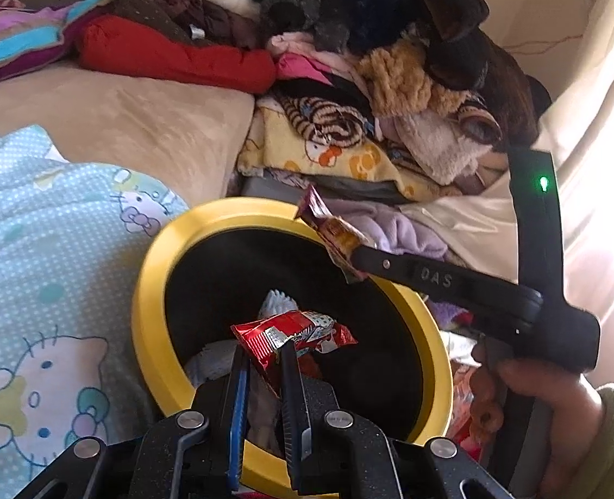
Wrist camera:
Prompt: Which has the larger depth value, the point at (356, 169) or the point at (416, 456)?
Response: The point at (356, 169)

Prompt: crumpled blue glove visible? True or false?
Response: False

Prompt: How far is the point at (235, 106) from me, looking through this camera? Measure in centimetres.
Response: 71.1cm

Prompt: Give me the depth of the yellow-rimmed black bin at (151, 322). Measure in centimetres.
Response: 16.8cm

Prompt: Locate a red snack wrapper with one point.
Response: (293, 336)

